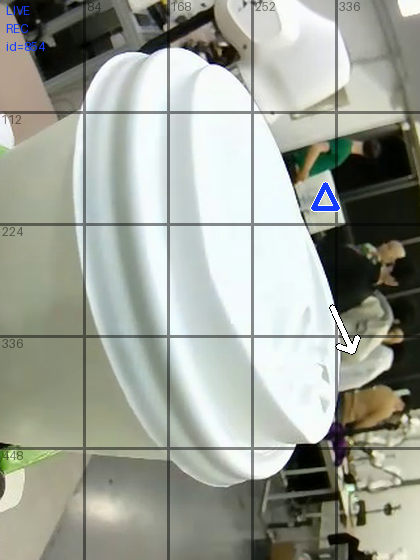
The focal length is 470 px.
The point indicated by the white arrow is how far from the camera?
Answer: 337 centimeters.
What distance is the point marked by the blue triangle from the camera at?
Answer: 471 centimeters.
